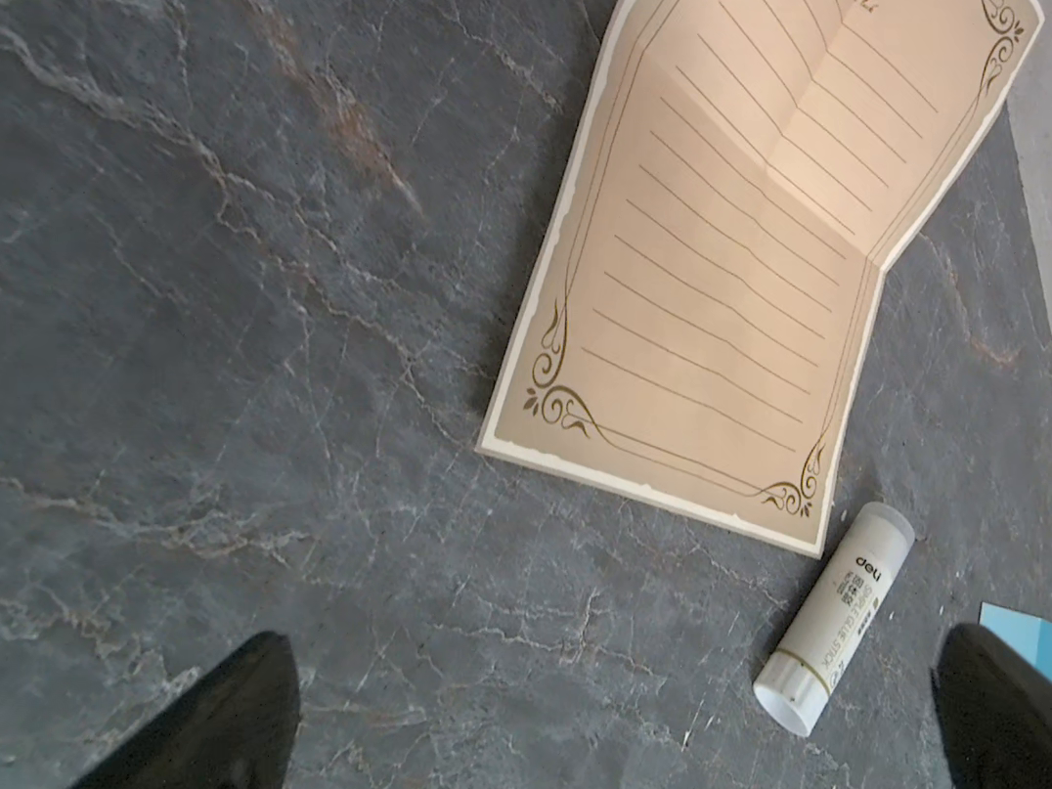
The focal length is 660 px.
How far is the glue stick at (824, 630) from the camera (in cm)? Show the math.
Actual span ≈ 9.9 cm
Edges: (776, 719), (892, 508)
Span in the image = √((892 − 776)² + (719 − 508)²) = 241 px
Depth = focal length × actual span / span in the image = 660 × 9.9 / 241 = 27.1 cm
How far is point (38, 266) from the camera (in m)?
0.126
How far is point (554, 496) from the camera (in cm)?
20.4
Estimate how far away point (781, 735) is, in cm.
27.8
